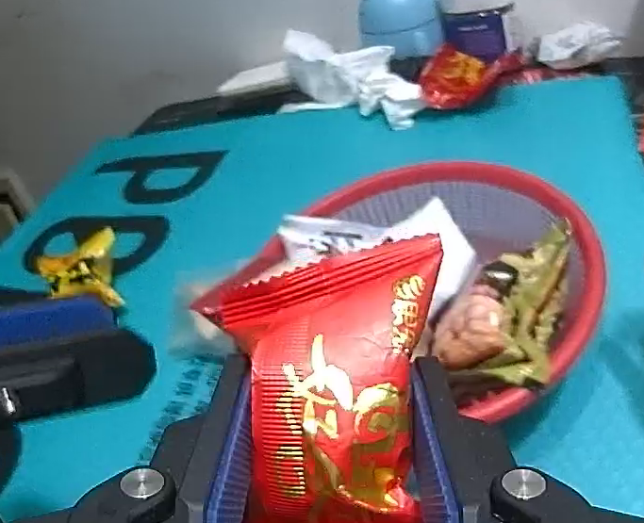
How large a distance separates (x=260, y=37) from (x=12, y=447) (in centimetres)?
50.8

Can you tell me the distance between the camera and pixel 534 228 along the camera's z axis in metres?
0.295

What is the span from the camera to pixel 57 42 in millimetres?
738

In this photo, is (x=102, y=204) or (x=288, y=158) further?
(x=102, y=204)

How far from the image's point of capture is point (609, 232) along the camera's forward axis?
0.317 meters

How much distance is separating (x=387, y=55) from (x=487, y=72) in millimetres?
107

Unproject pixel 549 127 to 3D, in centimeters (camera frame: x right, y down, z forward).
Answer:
(17.7, -10.2, 42.0)

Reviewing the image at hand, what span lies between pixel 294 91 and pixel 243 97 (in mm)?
66

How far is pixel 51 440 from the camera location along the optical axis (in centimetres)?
32.9

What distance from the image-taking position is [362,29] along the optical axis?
53.0 centimetres

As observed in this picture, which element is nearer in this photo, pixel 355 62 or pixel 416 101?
pixel 416 101

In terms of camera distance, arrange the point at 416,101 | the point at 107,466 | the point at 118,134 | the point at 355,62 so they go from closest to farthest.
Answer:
the point at 107,466
the point at 416,101
the point at 355,62
the point at 118,134

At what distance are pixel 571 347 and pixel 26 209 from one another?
3.490 ft

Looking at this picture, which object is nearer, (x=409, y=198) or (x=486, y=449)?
(x=486, y=449)

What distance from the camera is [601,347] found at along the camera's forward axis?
26.2 centimetres

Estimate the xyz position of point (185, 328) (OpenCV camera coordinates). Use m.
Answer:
(-0.084, 0.042, 0.349)

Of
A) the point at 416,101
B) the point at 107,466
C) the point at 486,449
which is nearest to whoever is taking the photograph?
the point at 486,449

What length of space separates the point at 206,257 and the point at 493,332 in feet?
0.848

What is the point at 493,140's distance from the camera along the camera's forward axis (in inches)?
17.03

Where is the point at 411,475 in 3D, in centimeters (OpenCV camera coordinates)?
(1.7, 4.2, 10.7)

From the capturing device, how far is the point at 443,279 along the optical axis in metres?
0.290

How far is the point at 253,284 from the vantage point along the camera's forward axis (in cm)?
12.5

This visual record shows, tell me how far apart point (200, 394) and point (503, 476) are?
0.892ft
